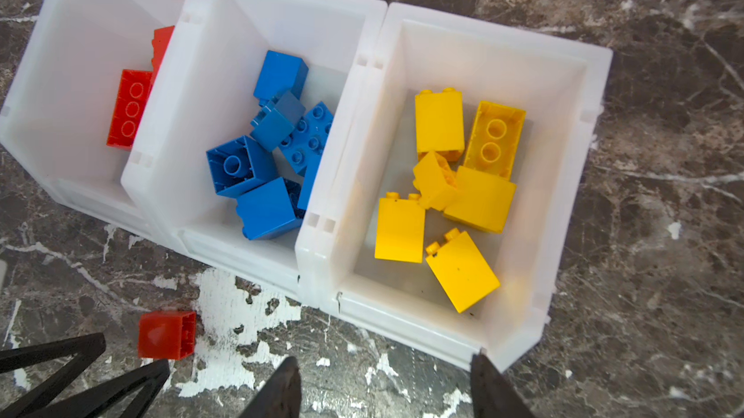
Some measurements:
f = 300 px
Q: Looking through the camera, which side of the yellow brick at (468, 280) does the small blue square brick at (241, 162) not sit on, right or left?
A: right
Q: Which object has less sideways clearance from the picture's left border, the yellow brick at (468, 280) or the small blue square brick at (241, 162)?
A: the small blue square brick
